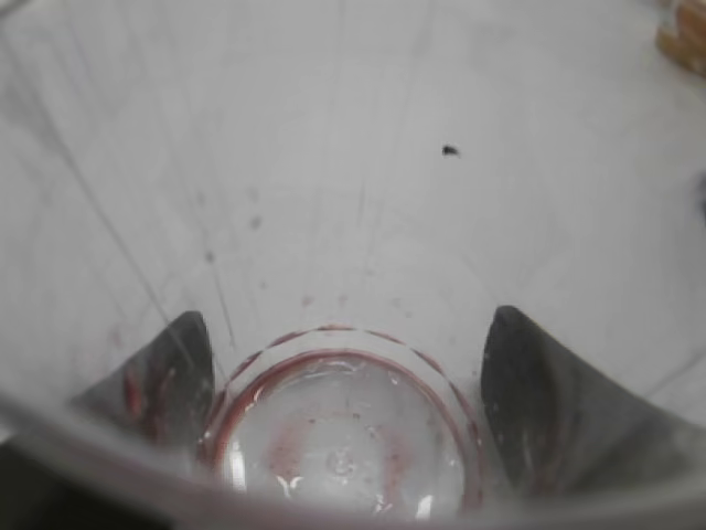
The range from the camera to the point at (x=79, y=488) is 6cm.
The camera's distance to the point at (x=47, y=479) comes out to 6cm.
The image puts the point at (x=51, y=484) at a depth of 6cm.
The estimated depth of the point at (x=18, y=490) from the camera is 6cm.
